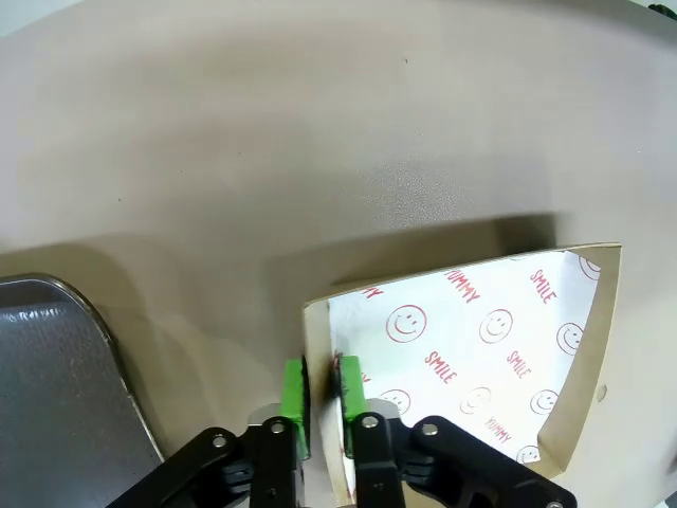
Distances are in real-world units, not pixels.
- distance the spot at pixel 54,466 and the spot at pixel 127,31
- 0.235 metres
- At what distance from the camera does the spot at pixel 272,77 appear?
- 0.125 metres
- Give me the direct distance from the spot at pixel 600,100 to the spot at pixel 31,252.
- 0.270 metres
- Depth of the spot at pixel 211,413 from the viewer?
- 0.163 metres
